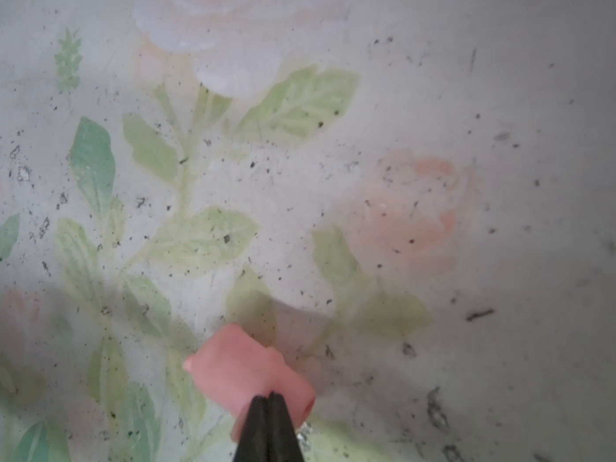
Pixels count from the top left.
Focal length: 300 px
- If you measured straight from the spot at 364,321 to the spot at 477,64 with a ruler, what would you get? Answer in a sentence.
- As the crow flies, the spot at 364,321 to the spot at 477,64 is 0.098 meters.
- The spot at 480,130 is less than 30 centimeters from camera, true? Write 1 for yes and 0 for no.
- 1
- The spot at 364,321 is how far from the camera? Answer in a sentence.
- The z-distance from the camera to the spot at 364,321 is 0.120 meters.
